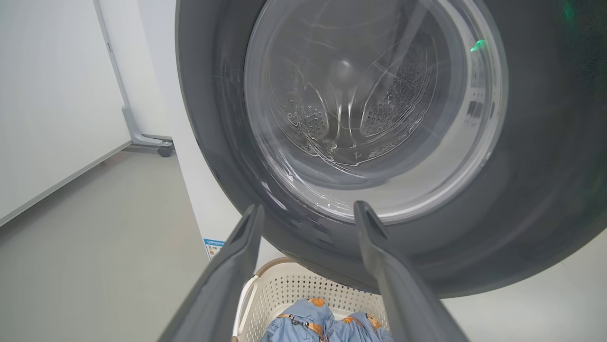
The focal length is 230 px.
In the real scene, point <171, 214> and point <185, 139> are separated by 0.500m, point to point.
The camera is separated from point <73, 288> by 0.547m.
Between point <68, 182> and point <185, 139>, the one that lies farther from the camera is point <68, 182>.
